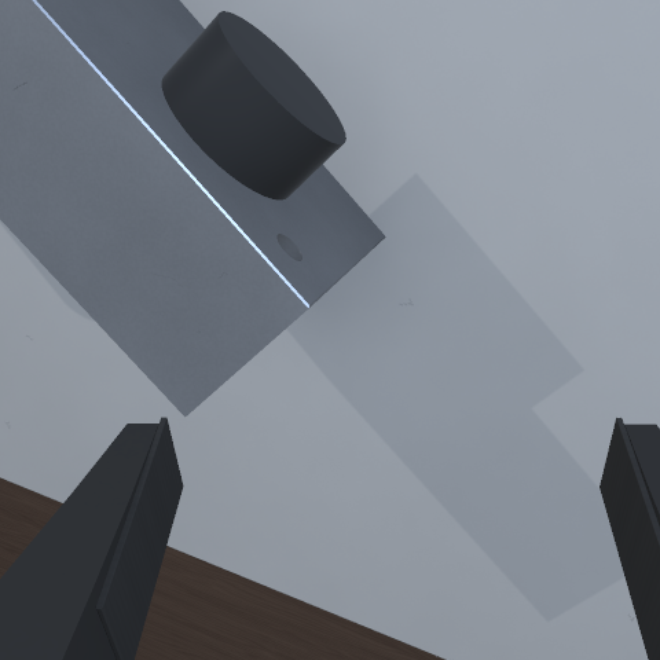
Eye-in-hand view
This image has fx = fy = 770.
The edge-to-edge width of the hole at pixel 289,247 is 0.4 inches.
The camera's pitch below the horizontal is 66°.
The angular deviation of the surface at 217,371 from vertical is 90°.
